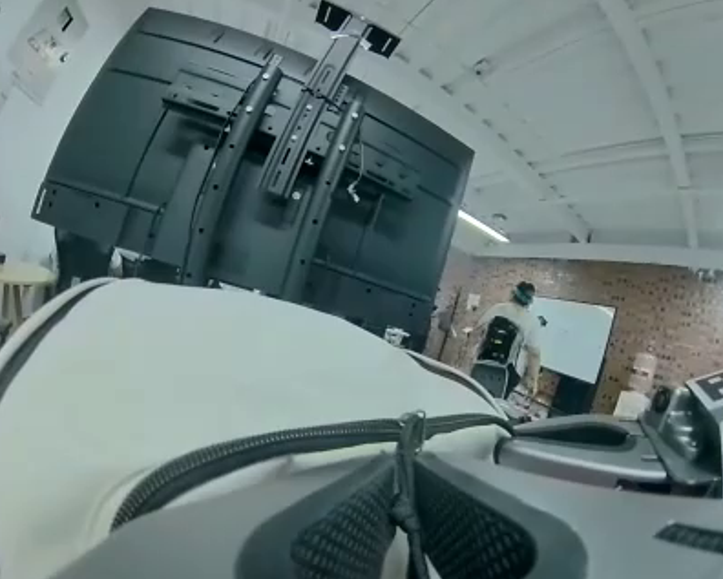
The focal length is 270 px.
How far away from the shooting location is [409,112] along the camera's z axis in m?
0.842

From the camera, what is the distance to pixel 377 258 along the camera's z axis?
2.608 feet

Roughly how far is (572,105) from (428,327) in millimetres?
2404

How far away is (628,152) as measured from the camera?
1747mm

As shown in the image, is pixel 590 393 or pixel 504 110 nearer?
pixel 504 110

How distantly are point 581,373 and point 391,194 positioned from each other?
3.428 metres

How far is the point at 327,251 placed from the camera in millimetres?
739

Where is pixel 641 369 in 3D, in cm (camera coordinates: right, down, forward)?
(341.8, 94.7, 225.9)

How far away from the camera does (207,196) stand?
1.756ft

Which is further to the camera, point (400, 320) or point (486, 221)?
point (486, 221)

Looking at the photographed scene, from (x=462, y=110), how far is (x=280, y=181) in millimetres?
2512

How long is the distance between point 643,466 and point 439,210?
887 millimetres

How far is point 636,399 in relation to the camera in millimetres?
2124

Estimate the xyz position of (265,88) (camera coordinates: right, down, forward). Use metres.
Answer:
(-0.231, -0.459, 0.562)

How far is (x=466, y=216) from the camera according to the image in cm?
406.8

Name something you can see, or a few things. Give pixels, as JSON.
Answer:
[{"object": "dark pull cord", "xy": [411, 514]}]

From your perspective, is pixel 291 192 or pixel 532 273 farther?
pixel 532 273

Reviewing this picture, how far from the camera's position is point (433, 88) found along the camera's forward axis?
7.084 feet
